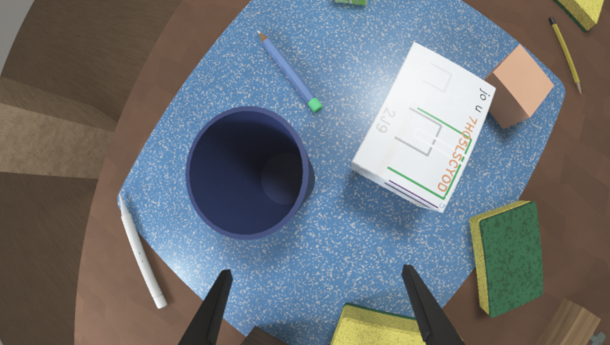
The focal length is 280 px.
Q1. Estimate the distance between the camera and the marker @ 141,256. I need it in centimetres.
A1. 27.2 cm

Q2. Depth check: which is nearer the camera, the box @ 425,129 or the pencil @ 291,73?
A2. the box

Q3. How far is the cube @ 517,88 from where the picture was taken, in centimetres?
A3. 17.7 cm

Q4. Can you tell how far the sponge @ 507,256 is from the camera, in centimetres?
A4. 19.0 cm

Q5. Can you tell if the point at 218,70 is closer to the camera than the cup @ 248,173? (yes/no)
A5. no

